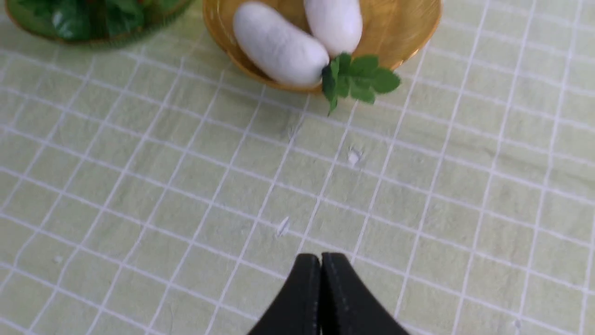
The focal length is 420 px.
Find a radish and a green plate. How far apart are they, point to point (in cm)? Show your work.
Radish: at (286, 52), depth ≈ 40.2 cm
Green plate: at (38, 26), depth ≈ 47.1 cm
Offset across the image ≈ 28.4 cm
Depth offset = 47.1 - 40.2 = 6.9 cm
Total distance = √(offset across the image² + depth offset²) = √(28.4² + 6.9²) = 29.2 cm
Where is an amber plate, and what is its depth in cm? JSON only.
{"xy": [401, 21], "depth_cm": 47.3}
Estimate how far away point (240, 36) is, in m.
0.433
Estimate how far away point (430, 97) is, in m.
0.447
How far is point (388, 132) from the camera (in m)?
0.432
